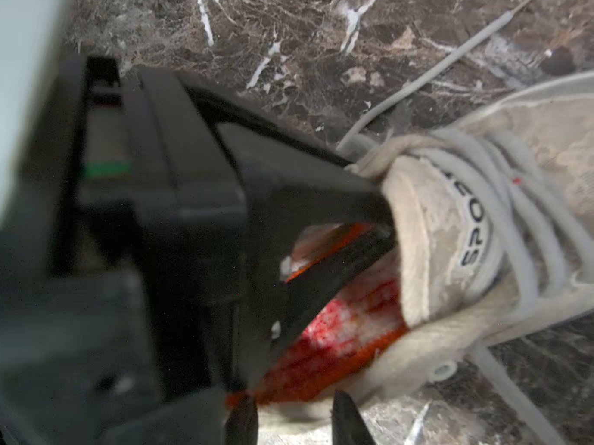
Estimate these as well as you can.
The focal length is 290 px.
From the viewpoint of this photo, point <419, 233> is 8 centimetres away.
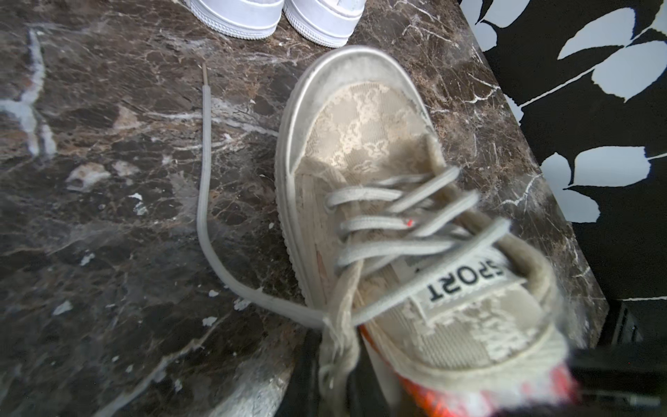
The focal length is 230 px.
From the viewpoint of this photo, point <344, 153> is 13 centimetres away.
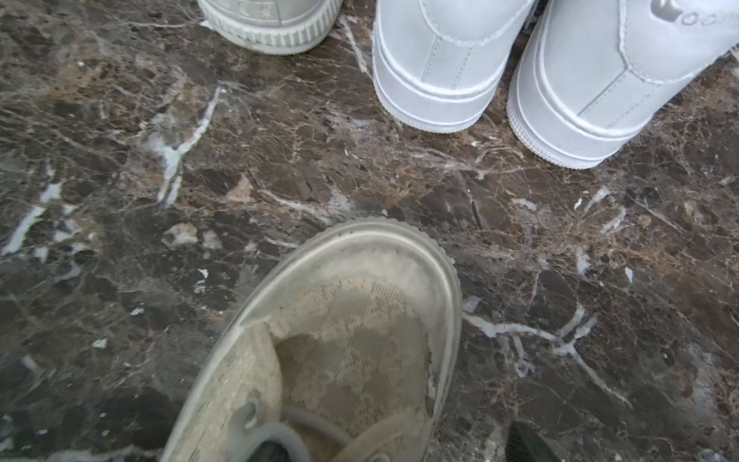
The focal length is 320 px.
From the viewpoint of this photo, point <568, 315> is 17 centimetres away.
